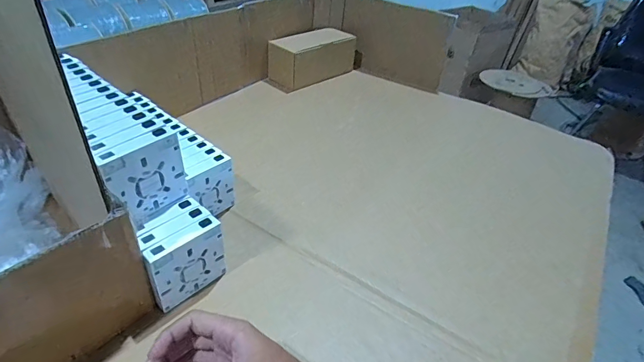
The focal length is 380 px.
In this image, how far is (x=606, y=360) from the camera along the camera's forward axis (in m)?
1.220

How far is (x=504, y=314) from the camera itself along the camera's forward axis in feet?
1.566

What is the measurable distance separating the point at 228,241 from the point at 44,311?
231mm

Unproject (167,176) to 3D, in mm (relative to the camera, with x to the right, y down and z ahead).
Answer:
(-176, -5, 437)

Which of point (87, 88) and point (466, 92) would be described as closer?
point (87, 88)

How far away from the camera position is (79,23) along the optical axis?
233.6 centimetres

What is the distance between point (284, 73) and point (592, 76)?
7.697 ft

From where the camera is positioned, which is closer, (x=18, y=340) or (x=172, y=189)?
(x=18, y=340)

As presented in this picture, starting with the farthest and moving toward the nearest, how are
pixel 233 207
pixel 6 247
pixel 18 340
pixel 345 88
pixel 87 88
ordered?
pixel 345 88 > pixel 233 207 > pixel 87 88 > pixel 6 247 > pixel 18 340

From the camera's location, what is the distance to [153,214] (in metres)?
0.439

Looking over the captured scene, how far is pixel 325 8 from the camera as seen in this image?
982 mm

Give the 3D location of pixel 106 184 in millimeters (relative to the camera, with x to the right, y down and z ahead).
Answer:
(-212, 4, 378)

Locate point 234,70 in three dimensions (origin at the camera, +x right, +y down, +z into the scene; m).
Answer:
(-0.193, -0.244, 0.850)

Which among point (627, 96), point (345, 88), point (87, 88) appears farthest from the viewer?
point (627, 96)

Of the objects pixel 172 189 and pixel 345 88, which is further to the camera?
pixel 345 88

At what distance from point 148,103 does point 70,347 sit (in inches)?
15.27

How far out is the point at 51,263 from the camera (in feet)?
1.022

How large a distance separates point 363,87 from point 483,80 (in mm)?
1558

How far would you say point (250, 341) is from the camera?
1.050 feet

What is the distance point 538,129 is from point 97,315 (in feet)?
2.749

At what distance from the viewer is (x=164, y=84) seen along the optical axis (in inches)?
27.73

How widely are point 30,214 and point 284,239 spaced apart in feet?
1.129

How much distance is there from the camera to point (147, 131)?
0.416 meters
